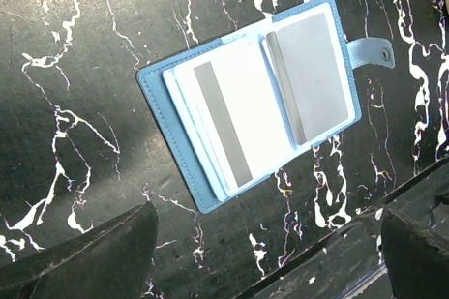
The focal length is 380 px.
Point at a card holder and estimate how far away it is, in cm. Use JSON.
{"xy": [243, 103], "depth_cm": 25.1}
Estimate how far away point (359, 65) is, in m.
0.311
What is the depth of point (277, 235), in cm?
30.6
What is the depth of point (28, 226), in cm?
20.5
